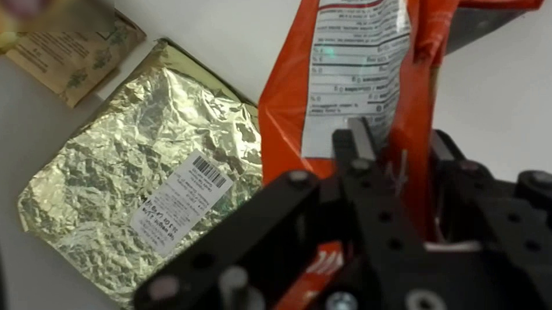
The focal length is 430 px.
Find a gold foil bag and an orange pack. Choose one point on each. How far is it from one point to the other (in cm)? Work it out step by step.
Gold foil bag: at (138, 170), depth ~ 48.9 cm
Orange pack: at (358, 37), depth ~ 17.1 cm
Difference in the image plane ~ 23.8 cm
Depth difference = 48.9 - 17.1 = 31.8 cm
Distance = sqrt(difference in the image plane**2 + depth difference**2) = sqrt(23.8**2 + 31.8**2) = 39.7 cm
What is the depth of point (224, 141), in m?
0.503
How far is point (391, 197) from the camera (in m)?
0.106
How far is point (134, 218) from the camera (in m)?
0.477
